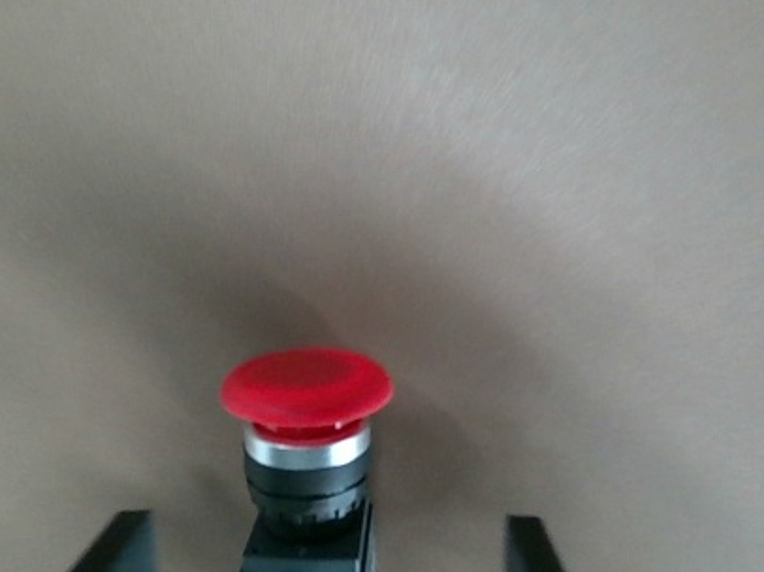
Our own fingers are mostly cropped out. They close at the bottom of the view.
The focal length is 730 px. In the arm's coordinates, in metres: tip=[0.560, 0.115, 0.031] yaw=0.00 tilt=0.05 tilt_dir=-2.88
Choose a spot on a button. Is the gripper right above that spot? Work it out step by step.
Button: at (305, 503)
Spot straight below the gripper: (335, 544)
Gap right in the image ≈ -0.005 m
Gap up in the image ≈ 0.012 m
Image right, in the arm's axes = (cos(yaw), sin(yaw)) = (cos(0.00), sin(0.00)) = (1.000, 0.000)
Image up, in the arm's axes = (-sin(yaw), cos(yaw)) = (0.000, 1.000)
Move = gap right * image right + gap up * image up = -0.005 * (1.000, 0.000) + 0.012 * (0.000, 1.000) = (-0.005, 0.012) m
New position = tip + move = (0.560, 0.115) + (-0.005, 0.012) = (0.555, 0.127) m
Length of the move = sqrt((-0.005)^2 + 0.012^2) = 0.013 m
Lined up (within 0.02 m)? 0.013 < 0.02, so yes
